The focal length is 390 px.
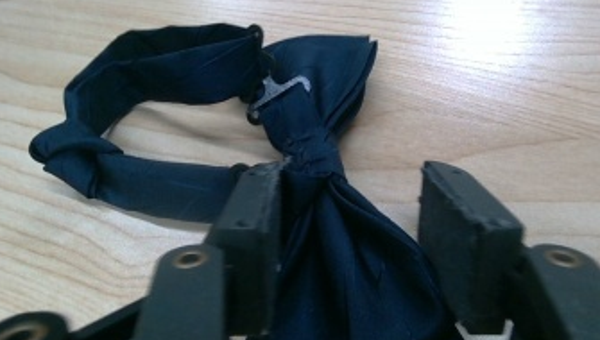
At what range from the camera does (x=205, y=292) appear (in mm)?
59

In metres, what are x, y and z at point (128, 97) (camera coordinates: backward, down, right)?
(-0.141, -0.026, -0.061)

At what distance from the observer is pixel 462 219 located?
0.070 metres

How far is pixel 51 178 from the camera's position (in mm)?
139

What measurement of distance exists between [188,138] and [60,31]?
0.098 metres

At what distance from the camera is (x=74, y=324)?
0.110 metres

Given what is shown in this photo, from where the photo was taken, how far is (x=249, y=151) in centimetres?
13.4

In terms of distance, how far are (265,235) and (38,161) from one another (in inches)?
3.90

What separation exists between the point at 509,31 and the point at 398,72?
0.159ft

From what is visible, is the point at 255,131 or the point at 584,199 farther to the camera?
the point at 255,131

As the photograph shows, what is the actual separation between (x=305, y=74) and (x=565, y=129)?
3.38 inches

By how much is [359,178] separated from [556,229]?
0.190 feet

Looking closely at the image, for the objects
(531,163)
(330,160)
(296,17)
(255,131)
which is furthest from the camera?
(296,17)

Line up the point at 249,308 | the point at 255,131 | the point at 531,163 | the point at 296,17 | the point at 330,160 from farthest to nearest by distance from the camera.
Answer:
the point at 296,17, the point at 255,131, the point at 531,163, the point at 330,160, the point at 249,308

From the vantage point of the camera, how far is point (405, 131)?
0.424 ft

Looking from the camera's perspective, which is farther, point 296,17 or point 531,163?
point 296,17

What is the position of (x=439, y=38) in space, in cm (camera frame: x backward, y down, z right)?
(-15.0, -5.2, 5.5)

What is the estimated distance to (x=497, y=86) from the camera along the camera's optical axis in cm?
13.4

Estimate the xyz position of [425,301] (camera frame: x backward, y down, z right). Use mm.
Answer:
(-81, 28, 27)

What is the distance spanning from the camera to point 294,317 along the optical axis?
83 millimetres

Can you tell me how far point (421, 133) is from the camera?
0.128 metres

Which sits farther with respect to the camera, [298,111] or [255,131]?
[255,131]

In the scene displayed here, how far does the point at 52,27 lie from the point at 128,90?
0.282 feet
